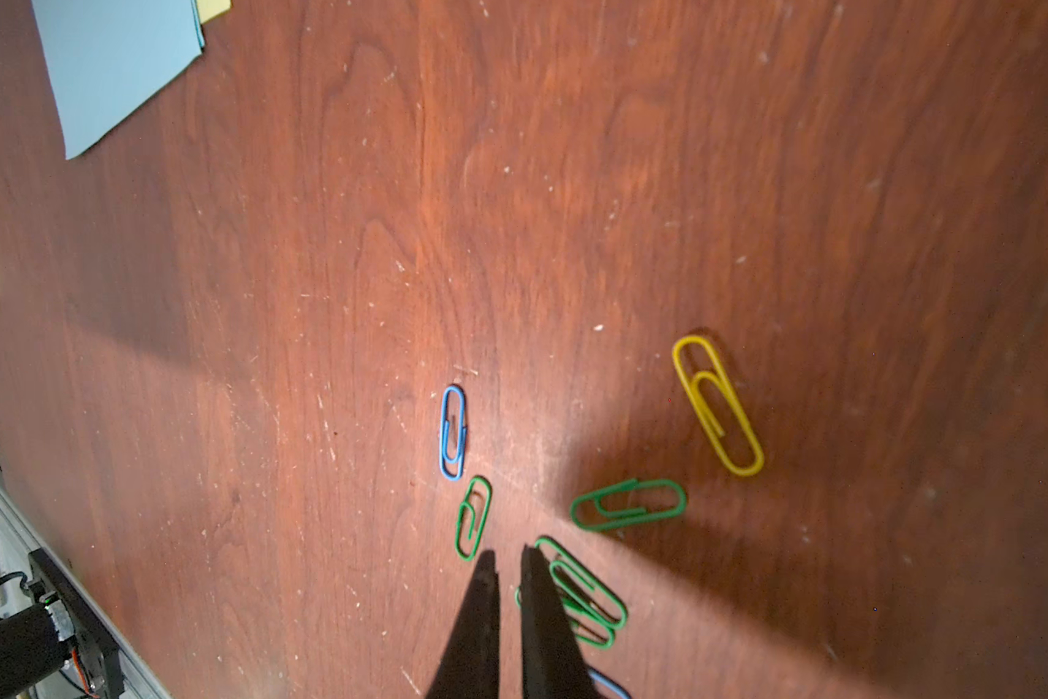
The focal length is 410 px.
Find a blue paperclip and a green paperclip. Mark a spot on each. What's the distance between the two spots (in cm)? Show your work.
Blue paperclip: pixel (454, 388), depth ~ 11.7 cm
Green paperclip: pixel (621, 519), depth ~ 9.9 cm
Offset in the image plane ~ 5.0 cm
Depth offset = 11.7 - 9.9 = 1.8 cm
Total distance = sqrt(offset in the image plane**2 + depth offset**2) = sqrt(5.0**2 + 1.8**2) = 5.3 cm
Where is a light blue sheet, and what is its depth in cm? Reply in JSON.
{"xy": [119, 28], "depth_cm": 17.3}
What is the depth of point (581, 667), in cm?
6.1
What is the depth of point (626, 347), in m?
0.091
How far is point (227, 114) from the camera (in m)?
0.148
